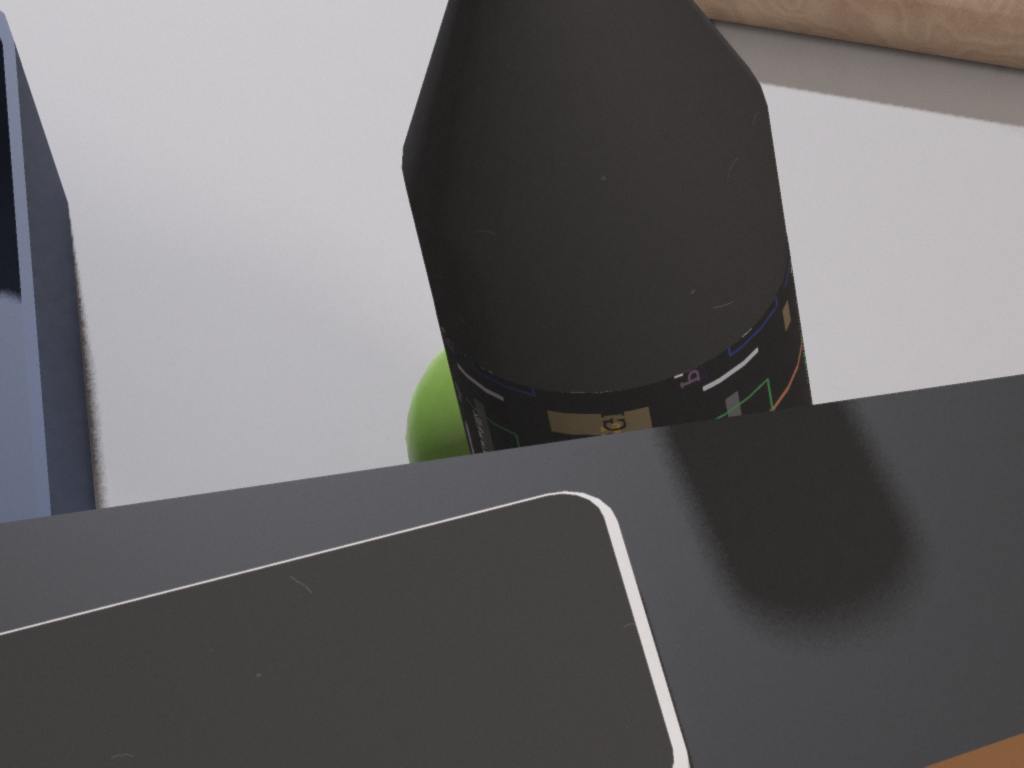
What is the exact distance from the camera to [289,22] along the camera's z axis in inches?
43.02

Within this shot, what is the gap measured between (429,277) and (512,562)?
16.0 cm

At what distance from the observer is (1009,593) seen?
0.596 metres

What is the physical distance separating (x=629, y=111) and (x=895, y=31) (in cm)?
32.7

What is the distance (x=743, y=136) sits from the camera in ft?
2.393

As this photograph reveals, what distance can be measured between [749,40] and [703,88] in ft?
1.100

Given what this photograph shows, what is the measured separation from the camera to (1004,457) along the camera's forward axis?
617 millimetres

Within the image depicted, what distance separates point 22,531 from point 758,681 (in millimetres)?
138

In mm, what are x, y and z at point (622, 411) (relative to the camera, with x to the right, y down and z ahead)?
(23, 6, 748)

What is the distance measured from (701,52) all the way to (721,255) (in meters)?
0.041

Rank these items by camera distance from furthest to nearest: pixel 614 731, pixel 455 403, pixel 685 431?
pixel 455 403 → pixel 685 431 → pixel 614 731

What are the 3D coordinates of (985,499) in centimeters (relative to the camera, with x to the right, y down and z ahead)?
(7.9, 1.9, 61.1)

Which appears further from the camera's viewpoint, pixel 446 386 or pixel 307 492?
pixel 446 386

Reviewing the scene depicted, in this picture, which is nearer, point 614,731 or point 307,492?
point 614,731

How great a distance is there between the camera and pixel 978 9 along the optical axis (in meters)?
1.009

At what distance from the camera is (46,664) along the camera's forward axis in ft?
1.995

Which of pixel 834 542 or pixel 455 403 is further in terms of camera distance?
pixel 455 403

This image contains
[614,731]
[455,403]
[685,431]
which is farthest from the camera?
[455,403]

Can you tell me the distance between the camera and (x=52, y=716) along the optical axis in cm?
60.0

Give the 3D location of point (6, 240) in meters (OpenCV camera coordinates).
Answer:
(-0.144, -0.041, 1.038)

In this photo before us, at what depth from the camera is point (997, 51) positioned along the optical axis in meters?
1.011

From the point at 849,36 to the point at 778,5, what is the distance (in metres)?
0.022

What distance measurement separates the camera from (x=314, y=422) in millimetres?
969
